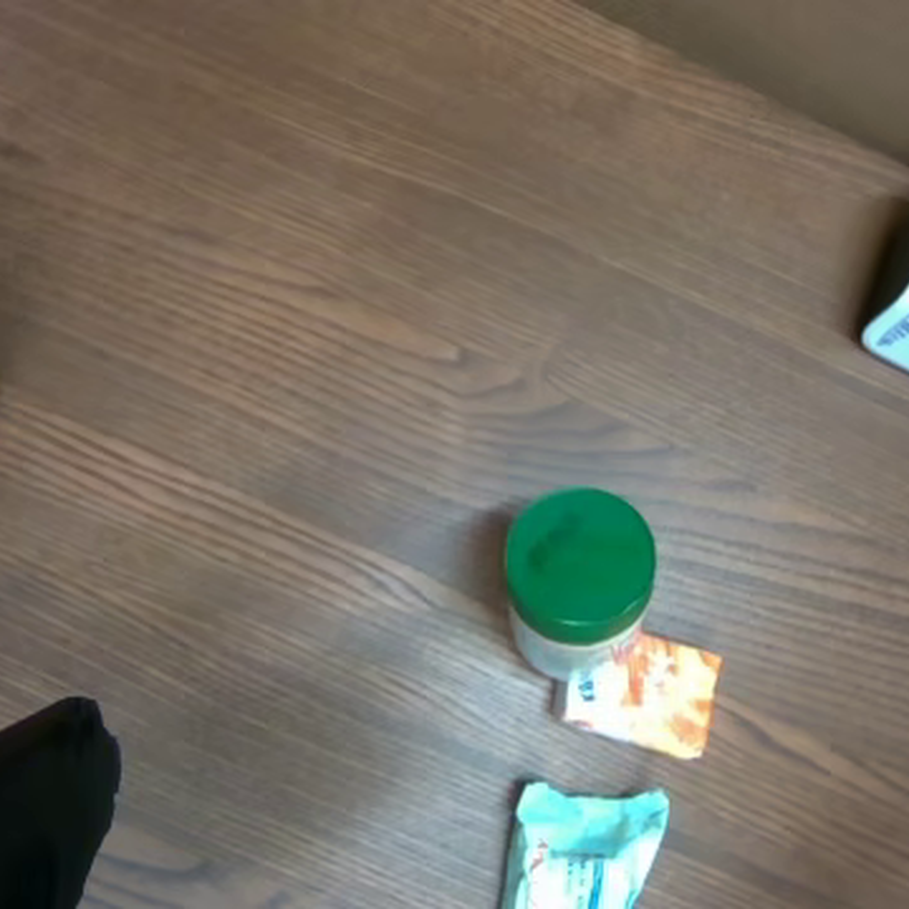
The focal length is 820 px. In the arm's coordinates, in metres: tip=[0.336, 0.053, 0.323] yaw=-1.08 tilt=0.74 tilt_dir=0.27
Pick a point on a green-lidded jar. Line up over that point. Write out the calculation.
Green-lidded jar: pixel (584, 556)
Spot straight below the gripper: (373, 687)
Gap right in the image ≈ 0.083 m
Gap up in the image ≈ 0.057 m
Image right, in the arm's axes = (cos(yaw), sin(yaw)) = (cos(-1.08), sin(-1.08)) = (0.471, -0.882)
Image up, in the arm's axes = (-sin(yaw), cos(yaw)) = (0.882, 0.471)
Move = gap right × image right + gap up × image up = 0.083 × (0.471, -0.882) + 0.057 × (0.882, 0.471) = (0.089, -0.046) m
Goal = tip + move = (0.336, 0.053) + (0.089, -0.046) = (0.425, 0.007) m
Length of the move = √(0.089² + (-0.046)²) = 0.100 m
Lined up before the move (within 0.02 m)? 0.100 ≥ 0.02, so no
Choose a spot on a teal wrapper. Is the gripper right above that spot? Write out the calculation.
Teal wrapper: pixel (584, 849)
Spot straight below the gripper: (373, 687)
Gap right in the image ≈ 0.100 m
Gap up in the image ≈ -0.073 m
Image right, in the arm's axes = (cos(yaw), sin(yaw)) = (cos(-1.08), sin(-1.08)) = (0.471, -0.882)
Image up, in the arm's axes = (-sin(yaw), cos(yaw)) = (0.882, 0.471)
Move = gap right × image right + gap up × image up = 0.100 × (0.471, -0.882) + (-0.073) × (0.882, 0.471) = (-0.017, -0.123) m
Goal = tip + move = (0.336, 0.053) + (-0.017, -0.123) = (0.319, -0.070) m
Length of the move = √((-0.017)² + (-0.123)²) = 0.124 m
Lined up (within 0.02 m)? 0.124 ≥ 0.02, so no
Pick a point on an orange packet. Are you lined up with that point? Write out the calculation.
Orange packet: pixel (640, 698)
Spot straight below the gripper: (373, 687)
Gap right in the image ≈ 0.129 m
Gap up in the image ≈ -0.003 m
Image right, in the arm's axes = (cos(yaw), sin(yaw)) = (cos(-1.08), sin(-1.08)) = (0.471, -0.882)
Image up, in the arm's axes = (-sin(yaw), cos(yaw)) = (0.882, 0.471)
Move = gap right × image right + gap up × image up = 0.129 × (0.471, -0.882) + (-0.003) × (0.882, 0.471) = (0.058, -0.115) m
Goal = tip + move = (0.336, 0.053) + (0.058, -0.115) = (0.394, -0.062) m
Length of the move = √(0.058² + (-0.115)²) = 0.129 m
Lined up (within 0.02 m)? 0.129 ≥ 0.02, so no
